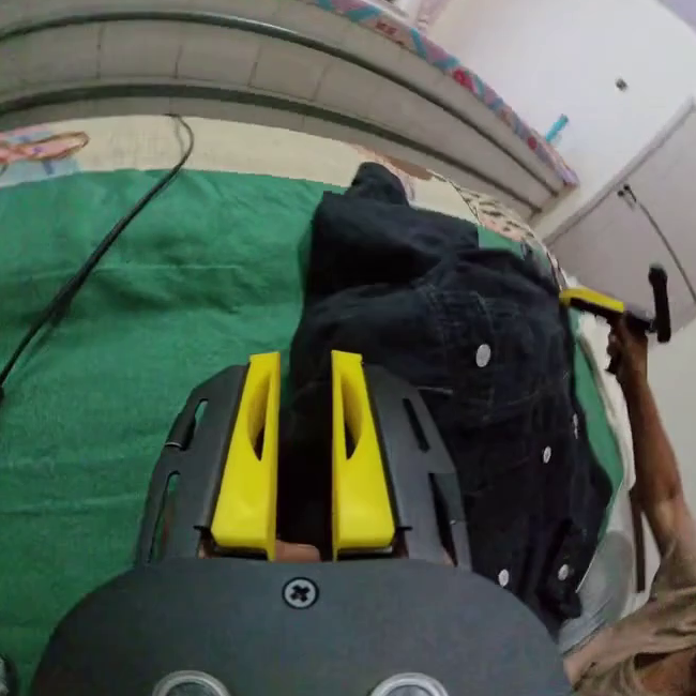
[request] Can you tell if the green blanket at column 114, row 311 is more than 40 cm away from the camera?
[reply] no
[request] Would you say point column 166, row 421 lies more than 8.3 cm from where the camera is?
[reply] yes
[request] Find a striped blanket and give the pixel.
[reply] no striped blanket in this image
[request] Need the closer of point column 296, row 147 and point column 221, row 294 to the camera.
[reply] point column 221, row 294
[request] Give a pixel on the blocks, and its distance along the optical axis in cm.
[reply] not visible
